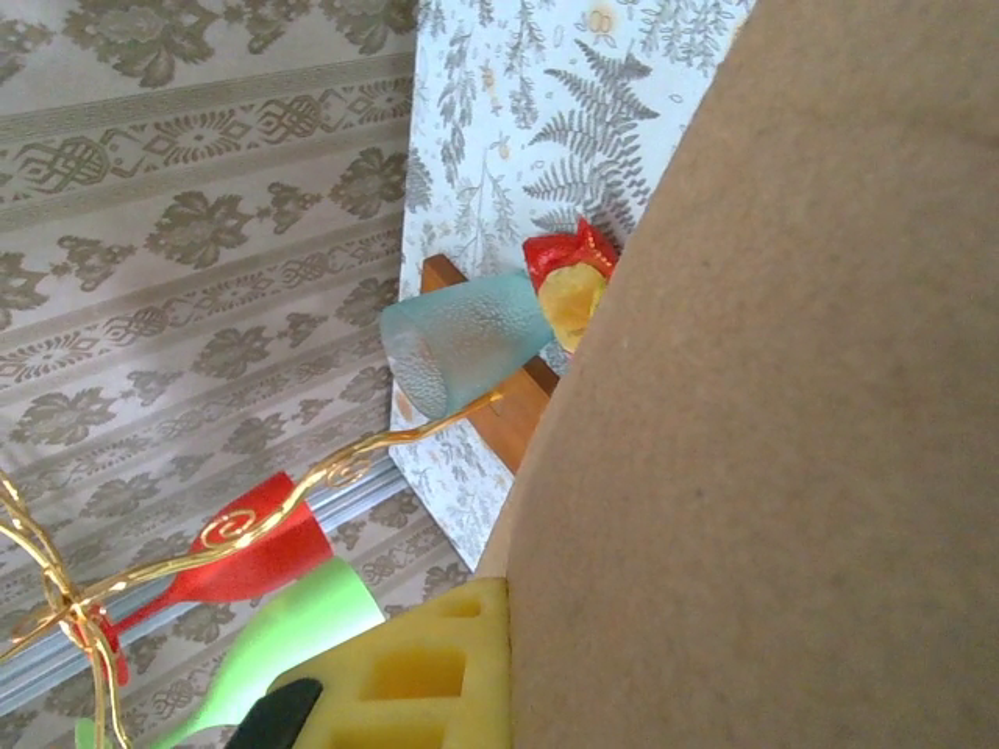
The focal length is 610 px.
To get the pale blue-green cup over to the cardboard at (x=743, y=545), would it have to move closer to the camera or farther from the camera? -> closer
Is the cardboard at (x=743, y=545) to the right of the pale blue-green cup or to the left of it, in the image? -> right
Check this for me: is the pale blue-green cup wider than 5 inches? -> no
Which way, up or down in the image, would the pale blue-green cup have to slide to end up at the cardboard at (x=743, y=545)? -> down
